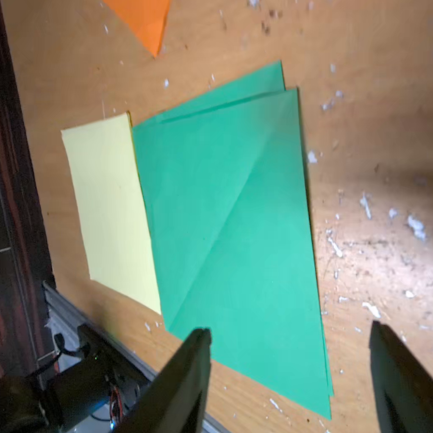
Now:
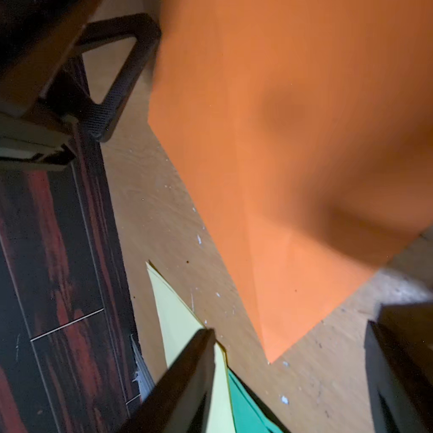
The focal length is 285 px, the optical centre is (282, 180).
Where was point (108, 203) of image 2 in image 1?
[19, 135]
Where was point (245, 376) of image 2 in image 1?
[142, 114]
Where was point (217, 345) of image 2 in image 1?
[124, 114]
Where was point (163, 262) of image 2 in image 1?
[78, 108]
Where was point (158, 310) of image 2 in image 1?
[73, 177]
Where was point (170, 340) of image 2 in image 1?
[85, 196]
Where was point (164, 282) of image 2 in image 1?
[78, 129]
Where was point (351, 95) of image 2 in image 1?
out of view
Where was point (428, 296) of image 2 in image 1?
out of view
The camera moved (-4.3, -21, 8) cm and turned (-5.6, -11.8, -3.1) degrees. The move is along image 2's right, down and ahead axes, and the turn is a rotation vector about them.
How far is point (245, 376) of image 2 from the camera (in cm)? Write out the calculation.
In image 1: (142, 114)
Lens distortion: small, but non-square pixels can throw off triangulation
Depth by eye ≈ 19.1 cm
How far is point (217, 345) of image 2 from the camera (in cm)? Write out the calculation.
In image 1: (124, 114)
Lens distortion: small, but non-square pixels can throw off triangulation
Depth by eye ≈ 21.7 cm
